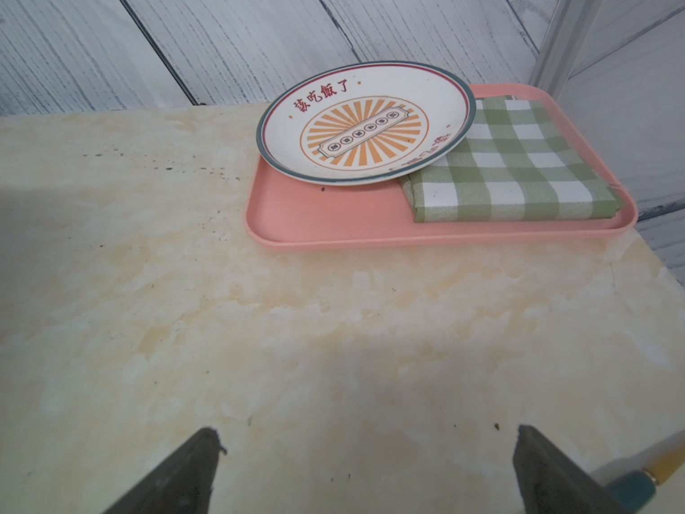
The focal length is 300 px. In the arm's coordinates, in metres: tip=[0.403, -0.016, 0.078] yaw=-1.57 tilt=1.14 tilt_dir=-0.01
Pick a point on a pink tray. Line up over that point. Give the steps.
Pink tray: pixel (409, 236)
Going straight down, the gripper lands at: (369, 462)
Gap right in the image: about 0.029 m
Gap up in the image: about 0.128 m
Image right, in the arm's axes = (cos(yaw), sin(yaw)) = (cos(-1.57), sin(-1.57)) = (0.001, -1.000)
Image up, in the arm's axes = (-sin(yaw), cos(yaw)) = (1.000, 0.001)
Move = gap right * image right + gap up * image up = 0.029 * (0.001, -1.000) + 0.128 * (1.000, 0.001) = (0.128, -0.029) m
New position = tip + move = (0.403, -0.016) + (0.128, -0.029) = (0.531, -0.045) m
Length of the move = sqrt(0.128^2 + (-0.029)^2) = 0.131 m
Already lined up (within 0.02 m)? 0.131 >= 0.02, so no
